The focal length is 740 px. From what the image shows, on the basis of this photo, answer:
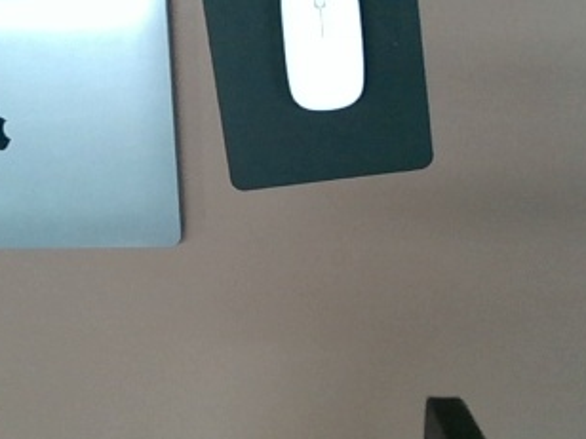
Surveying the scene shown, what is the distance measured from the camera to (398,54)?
22.52 inches

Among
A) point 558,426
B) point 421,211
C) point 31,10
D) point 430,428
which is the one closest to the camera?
point 430,428

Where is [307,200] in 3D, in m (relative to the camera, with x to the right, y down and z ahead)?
(0.011, -0.017, 0.609)

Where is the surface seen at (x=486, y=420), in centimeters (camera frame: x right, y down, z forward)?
(16.7, 17.4, 66.8)

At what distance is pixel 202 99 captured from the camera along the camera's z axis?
58.5cm

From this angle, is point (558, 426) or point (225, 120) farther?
point (558, 426)

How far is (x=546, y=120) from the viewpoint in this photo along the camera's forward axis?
0.59 m

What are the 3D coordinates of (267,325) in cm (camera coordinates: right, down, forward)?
(-2.3, 9.0, 64.4)

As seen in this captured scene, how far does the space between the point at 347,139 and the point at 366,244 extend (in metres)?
0.09

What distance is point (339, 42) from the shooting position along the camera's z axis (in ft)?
1.82

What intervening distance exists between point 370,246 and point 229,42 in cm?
20.3

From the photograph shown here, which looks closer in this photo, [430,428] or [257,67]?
[430,428]

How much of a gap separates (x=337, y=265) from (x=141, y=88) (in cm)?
21.8

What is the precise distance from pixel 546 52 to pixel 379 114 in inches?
5.38

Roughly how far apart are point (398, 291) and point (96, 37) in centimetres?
32.4

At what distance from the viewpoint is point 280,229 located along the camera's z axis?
2.024 feet

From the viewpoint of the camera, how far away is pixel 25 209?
609 mm

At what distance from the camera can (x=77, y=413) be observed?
0.67 meters

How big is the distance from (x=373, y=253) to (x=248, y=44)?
0.20m

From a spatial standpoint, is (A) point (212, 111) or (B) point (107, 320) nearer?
(A) point (212, 111)

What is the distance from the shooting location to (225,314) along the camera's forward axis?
25.24 inches

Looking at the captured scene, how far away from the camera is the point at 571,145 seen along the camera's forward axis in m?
0.59

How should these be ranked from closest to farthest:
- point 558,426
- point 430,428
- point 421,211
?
point 430,428 < point 421,211 < point 558,426
